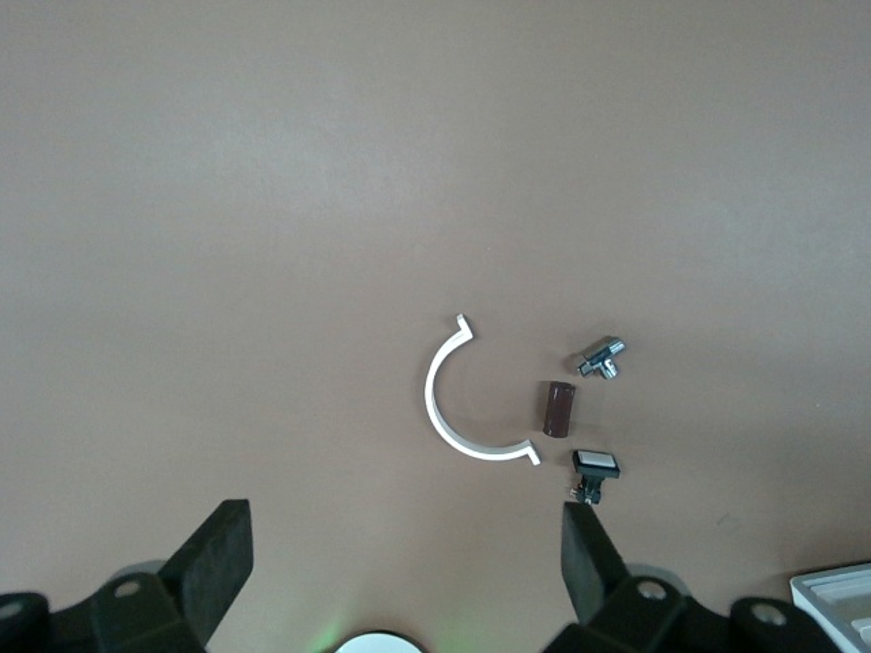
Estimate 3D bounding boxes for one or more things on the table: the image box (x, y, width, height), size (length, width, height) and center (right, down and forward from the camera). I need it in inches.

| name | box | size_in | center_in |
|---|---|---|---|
| black plastic part | [543, 381, 33, 57] | [2.5, 1.1, 1.0] | [5.7, 3.8, 24.4] |
| white curved plastic part | [425, 314, 115, 151] | [7.6, 3.7, 0.9] | [1.5, 3.7, 24.8] |

